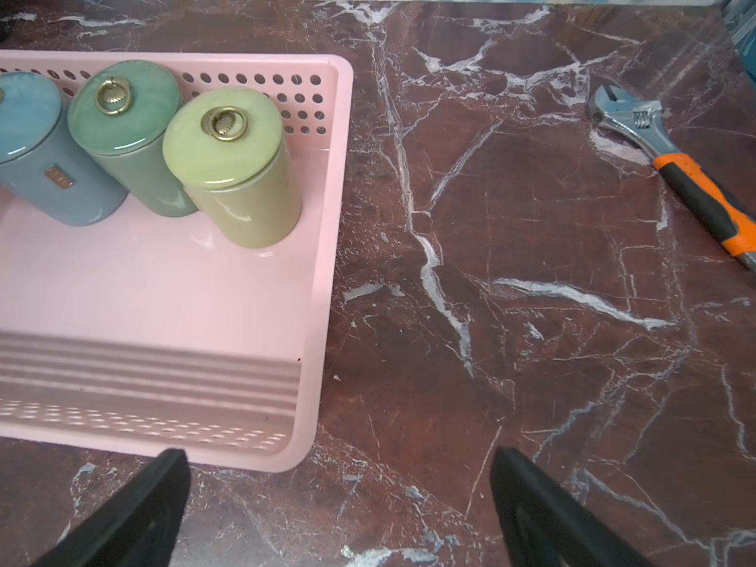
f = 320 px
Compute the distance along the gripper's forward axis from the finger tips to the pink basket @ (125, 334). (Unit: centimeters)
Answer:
15.1 cm
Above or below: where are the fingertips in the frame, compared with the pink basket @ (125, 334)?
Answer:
below
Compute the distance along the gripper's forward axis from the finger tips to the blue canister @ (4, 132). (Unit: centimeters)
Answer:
17.3 cm
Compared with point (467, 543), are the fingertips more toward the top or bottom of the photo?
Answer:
top
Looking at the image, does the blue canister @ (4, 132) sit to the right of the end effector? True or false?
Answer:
false
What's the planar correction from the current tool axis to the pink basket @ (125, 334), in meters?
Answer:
0.174 m to the left / 0.064 m down
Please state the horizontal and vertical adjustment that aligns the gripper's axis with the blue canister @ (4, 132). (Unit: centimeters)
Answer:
22.9 cm to the left / 7.5 cm up
